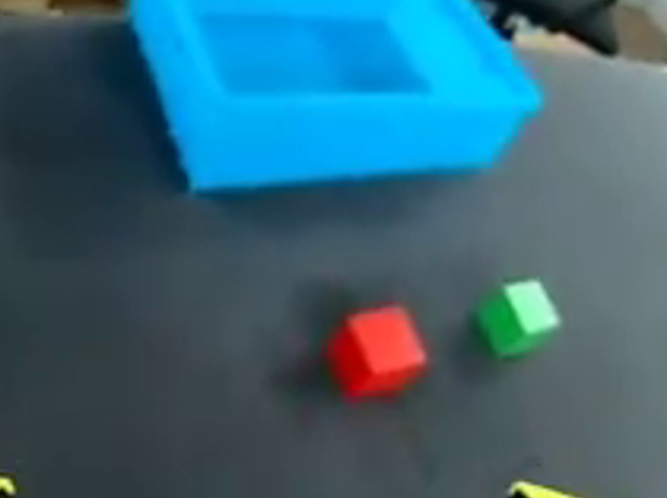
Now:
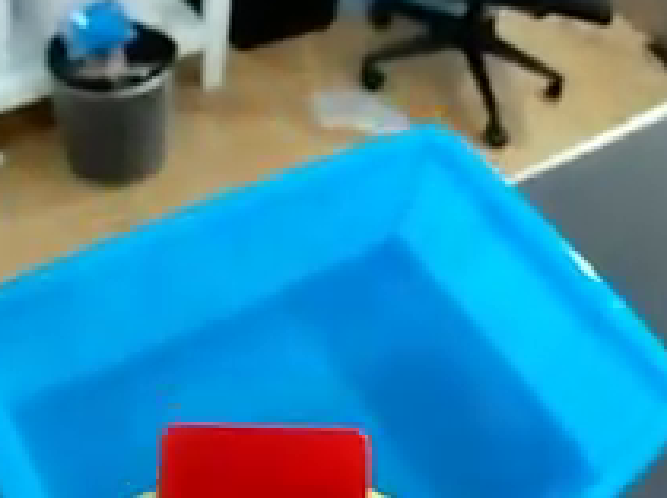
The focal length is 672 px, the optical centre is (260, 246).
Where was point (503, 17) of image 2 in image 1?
[522, 27]
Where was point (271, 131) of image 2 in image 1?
hidden
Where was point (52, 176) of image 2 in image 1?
hidden
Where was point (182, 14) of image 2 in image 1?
out of view
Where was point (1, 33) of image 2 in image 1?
out of view
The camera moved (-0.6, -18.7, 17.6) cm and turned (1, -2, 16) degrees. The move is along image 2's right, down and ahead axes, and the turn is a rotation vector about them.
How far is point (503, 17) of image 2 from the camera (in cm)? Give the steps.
In image 1: (522, 27)
Lens distortion: too large to triangulate
Depth ~ 191.0 cm
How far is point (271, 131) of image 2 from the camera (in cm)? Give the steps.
In image 1: hidden, so can't triangulate
Depth ~ 147.8 cm
